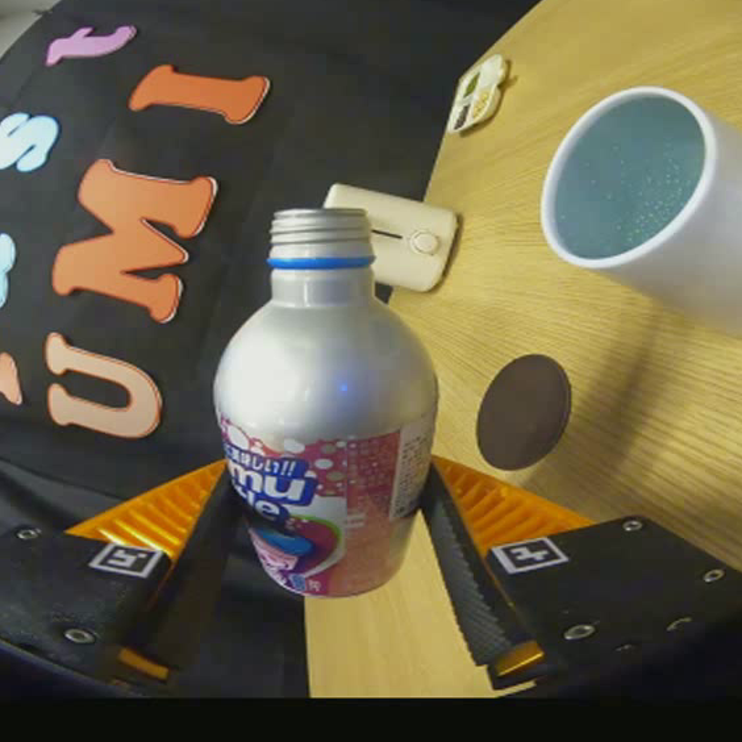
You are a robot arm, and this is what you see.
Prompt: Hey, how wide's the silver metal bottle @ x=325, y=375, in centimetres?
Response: 6.0

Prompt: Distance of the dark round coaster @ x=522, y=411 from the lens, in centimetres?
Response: 27.6

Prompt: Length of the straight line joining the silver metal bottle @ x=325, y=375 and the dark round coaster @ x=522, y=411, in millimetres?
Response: 236

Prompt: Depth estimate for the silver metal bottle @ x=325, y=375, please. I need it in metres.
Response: 0.101

